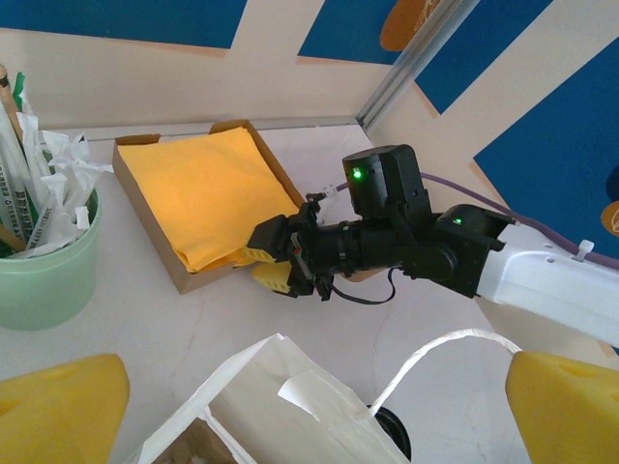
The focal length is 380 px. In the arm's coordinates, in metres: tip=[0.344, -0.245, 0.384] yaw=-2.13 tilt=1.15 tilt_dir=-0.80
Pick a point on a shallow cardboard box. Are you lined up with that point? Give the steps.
Shallow cardboard box: at (156, 227)
Spot straight below the gripper: below the picture
Error right in the picture ≈ -0.046 m
Error up in the picture ≈ 0.247 m
Picture right, in the arm's axes = (cos(yaw), sin(yaw)) = (cos(-2.13), sin(-2.13)) = (-0.531, -0.848)
Picture up, in the arm's axes = (-sin(yaw), cos(yaw)) = (0.848, -0.531)
Move = error right × picture right + error up × picture up = -0.046 × (-0.531, -0.848) + 0.247 × (0.848, -0.531) = (0.234, -0.092) m
Target = tip + move = (0.344, -0.245) + (0.234, -0.092) = (0.578, -0.337) m
Distance to move = √(0.234² + (-0.092)²) = 0.251 m
Lined up (within 0.02 m)? 0.251 ≥ 0.02, so no
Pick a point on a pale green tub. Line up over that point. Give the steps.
Pale green tub: at (48, 280)
Spot straight below the gripper: below the picture
Error right in the picture ≈ -0.112 m
Error up in the picture ≈ 0.122 m
Picture right, in the arm's axes = (cos(yaw), sin(yaw)) = (cos(-2.13), sin(-2.13)) = (-0.531, -0.848)
Picture up, in the arm's axes = (-sin(yaw), cos(yaw)) = (0.848, -0.531)
Move = error right × picture right + error up × picture up = -0.112 × (-0.531, -0.848) + 0.122 × (0.848, -0.531) = (0.163, 0.030) m
Target = tip + move = (0.344, -0.245) + (0.163, 0.030) = (0.507, -0.215) m
Distance to move = √(0.163² + 0.030²) = 0.166 m
Lined up already (within 0.02 m)? 0.166 ≥ 0.02, so no
